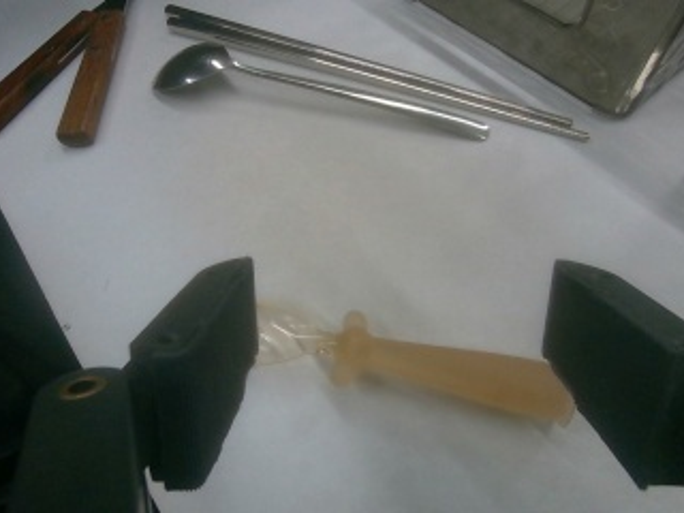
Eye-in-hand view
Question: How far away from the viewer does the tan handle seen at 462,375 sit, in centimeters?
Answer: 15.2 cm

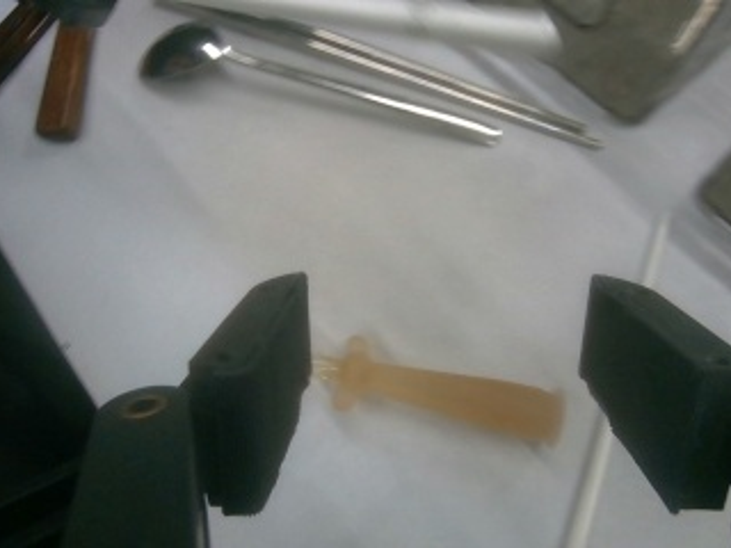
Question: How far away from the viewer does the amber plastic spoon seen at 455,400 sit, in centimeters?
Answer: 17.1 cm

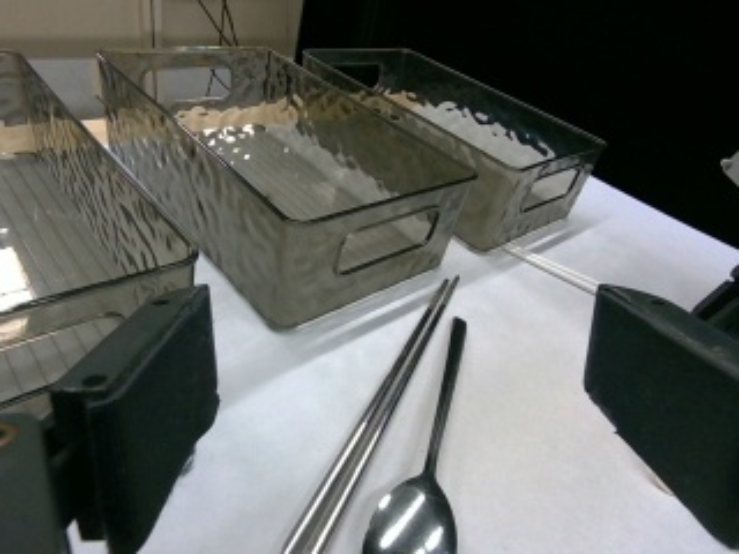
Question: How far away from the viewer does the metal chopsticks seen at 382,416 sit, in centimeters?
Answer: 25.6 cm

